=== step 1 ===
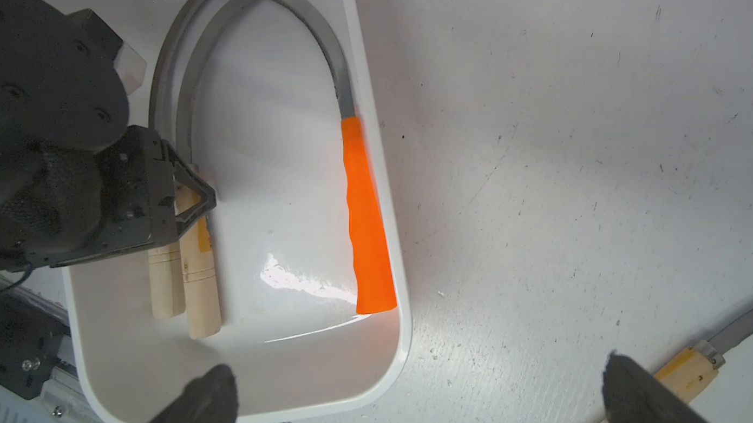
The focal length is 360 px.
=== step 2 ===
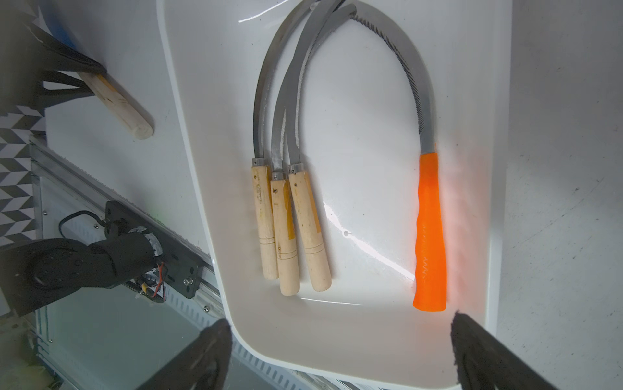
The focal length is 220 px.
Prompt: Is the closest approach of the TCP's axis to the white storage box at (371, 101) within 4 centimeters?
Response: Nope

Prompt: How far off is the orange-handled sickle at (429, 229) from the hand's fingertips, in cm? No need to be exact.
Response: 14 centimeters

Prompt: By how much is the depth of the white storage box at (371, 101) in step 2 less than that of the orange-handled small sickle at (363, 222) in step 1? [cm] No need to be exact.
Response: 8 centimeters

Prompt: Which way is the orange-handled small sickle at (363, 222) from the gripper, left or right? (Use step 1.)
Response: Left

